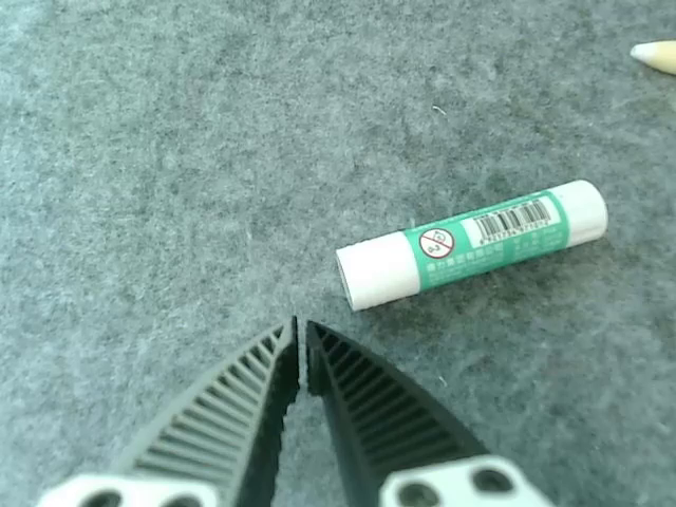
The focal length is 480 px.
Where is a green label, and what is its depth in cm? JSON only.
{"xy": [473, 243], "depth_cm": 13.9}
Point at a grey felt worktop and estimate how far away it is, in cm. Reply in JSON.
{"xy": [158, 160], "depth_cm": 16.7}
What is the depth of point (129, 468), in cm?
8.0
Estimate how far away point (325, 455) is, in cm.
14.3
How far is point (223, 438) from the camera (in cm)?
8.7
